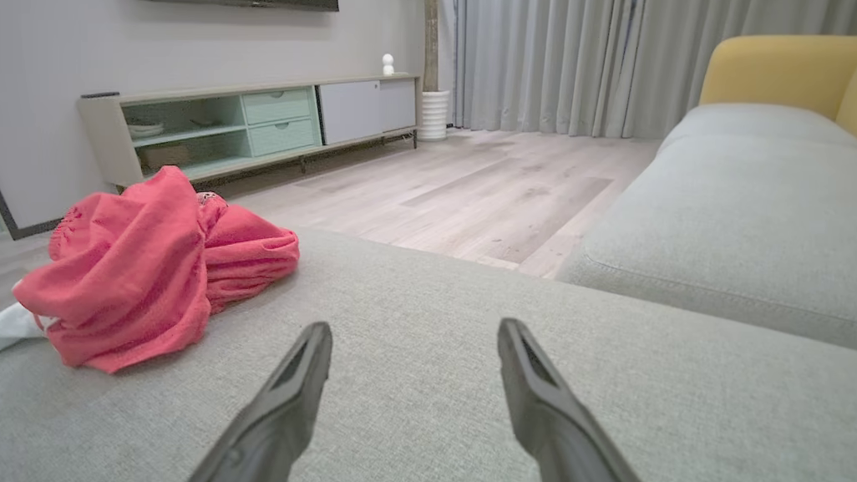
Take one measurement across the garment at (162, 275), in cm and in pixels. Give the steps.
Physical size ≈ 13.4 cm
Edges: (102, 192), (204, 333)
Size in pixels = sqrt((204 - 102)^2 + (333 - 192)^2) = 174 px
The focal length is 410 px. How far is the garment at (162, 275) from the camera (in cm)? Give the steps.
Distance = focal length * physical size / size in pixels = 410 * 13.4 / 174 = 31.6 cm
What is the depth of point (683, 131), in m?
1.439
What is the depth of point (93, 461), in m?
0.233
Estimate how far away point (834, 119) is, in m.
1.822
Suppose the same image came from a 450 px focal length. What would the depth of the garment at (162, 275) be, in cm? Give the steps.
Distance = focal length * physical size / size in pixels = 450 * 13.4 / 174 = 34.7 cm
